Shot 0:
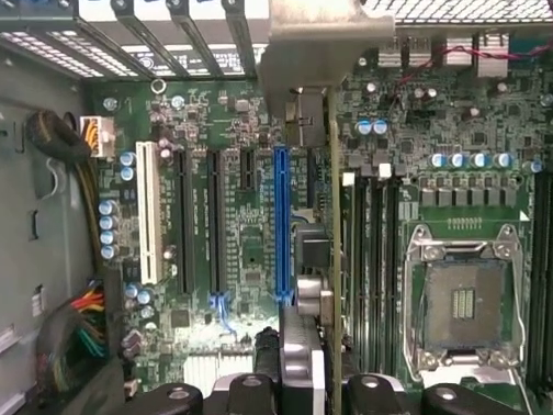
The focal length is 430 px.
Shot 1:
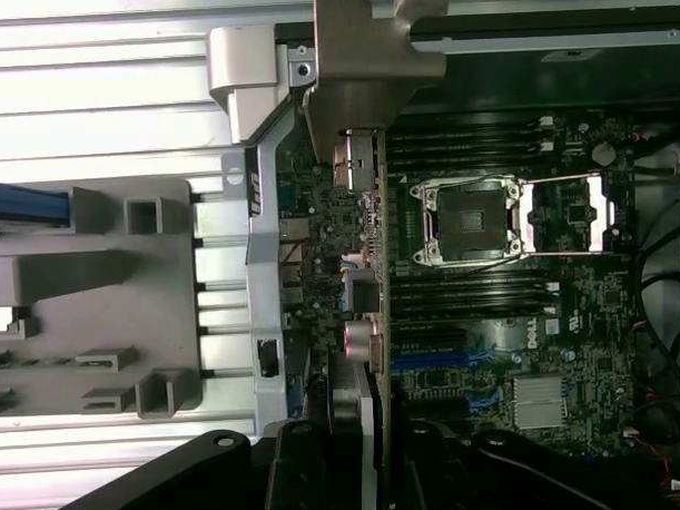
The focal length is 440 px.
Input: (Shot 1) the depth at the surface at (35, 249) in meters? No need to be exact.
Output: 0.38 m or so.
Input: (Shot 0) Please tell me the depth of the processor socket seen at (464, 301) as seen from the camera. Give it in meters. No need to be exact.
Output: The depth is 0.27 m.
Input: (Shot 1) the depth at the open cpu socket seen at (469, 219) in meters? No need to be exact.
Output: That's 0.37 m.
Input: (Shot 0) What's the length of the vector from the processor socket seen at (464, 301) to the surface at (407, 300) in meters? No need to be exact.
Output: My estimate is 0.04 m.
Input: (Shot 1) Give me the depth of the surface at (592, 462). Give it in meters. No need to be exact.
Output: The camera is 0.38 m from the surface at (592, 462).
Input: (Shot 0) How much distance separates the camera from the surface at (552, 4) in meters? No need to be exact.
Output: Maybe 0.20 m.
